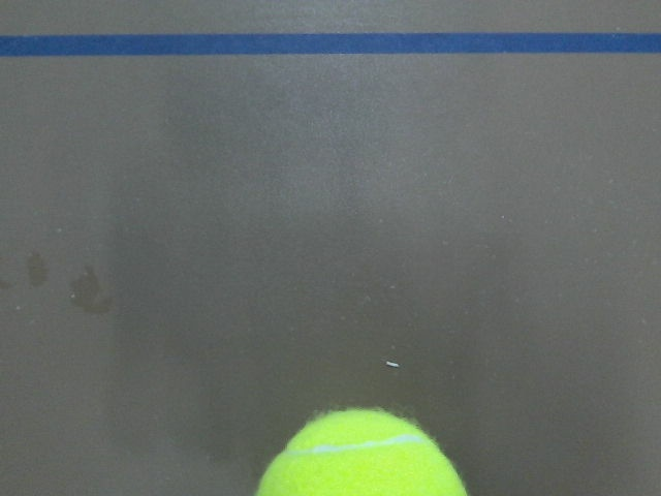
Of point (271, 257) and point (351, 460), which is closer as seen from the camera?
point (351, 460)

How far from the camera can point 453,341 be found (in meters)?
0.202

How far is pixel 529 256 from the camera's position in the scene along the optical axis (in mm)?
209

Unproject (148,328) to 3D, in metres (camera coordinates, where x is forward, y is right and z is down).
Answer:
(0.198, -0.076, 0.034)

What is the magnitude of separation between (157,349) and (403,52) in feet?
0.564

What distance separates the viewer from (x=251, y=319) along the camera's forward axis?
0.658 feet

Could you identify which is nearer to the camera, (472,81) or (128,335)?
(128,335)

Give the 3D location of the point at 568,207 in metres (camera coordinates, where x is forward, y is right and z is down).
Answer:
(0.214, 0.107, -0.018)

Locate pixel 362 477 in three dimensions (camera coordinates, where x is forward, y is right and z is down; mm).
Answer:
(137, 9, 67)

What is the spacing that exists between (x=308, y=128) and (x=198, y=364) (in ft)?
0.369

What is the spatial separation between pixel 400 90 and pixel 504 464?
168 millimetres

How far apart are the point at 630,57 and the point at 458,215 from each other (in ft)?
0.382

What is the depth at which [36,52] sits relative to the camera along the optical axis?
21.6 cm

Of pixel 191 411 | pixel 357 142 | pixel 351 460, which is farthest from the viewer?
pixel 357 142

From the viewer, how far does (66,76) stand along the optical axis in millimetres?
215

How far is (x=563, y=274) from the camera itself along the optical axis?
0.209 m

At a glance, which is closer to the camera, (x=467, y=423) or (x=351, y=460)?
(x=351, y=460)

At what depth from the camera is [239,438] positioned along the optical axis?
19.3 centimetres

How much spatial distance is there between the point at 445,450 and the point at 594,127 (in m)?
0.159

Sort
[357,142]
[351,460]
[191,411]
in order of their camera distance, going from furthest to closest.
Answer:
[357,142], [191,411], [351,460]

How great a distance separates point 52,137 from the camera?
0.688 feet

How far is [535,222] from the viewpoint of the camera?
0.695 feet

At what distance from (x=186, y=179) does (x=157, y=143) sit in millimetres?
21
